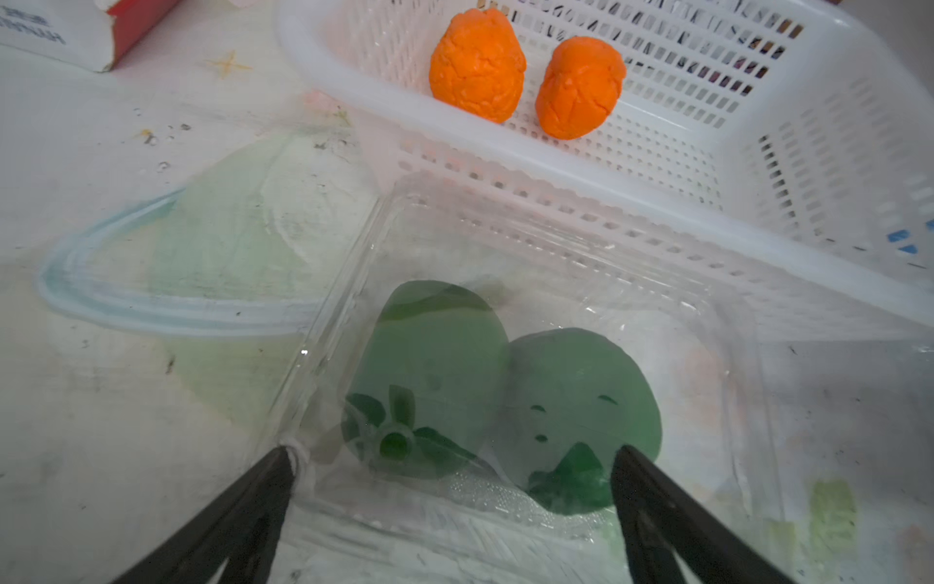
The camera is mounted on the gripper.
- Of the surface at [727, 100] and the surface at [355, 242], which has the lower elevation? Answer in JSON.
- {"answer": "surface at [355, 242]"}
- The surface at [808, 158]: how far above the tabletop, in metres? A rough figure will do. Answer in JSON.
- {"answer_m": 0.05}
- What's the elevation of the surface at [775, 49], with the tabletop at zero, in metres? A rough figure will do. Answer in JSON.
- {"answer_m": 0.08}
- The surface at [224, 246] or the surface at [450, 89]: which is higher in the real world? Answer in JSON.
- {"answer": "surface at [450, 89]"}
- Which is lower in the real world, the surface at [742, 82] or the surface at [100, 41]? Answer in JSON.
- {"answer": "surface at [100, 41]"}
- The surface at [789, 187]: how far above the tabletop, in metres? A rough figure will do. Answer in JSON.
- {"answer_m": 0.04}
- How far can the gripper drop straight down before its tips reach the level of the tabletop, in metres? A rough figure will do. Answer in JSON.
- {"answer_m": 0.07}
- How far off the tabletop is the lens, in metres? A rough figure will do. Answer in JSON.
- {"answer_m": 0.17}
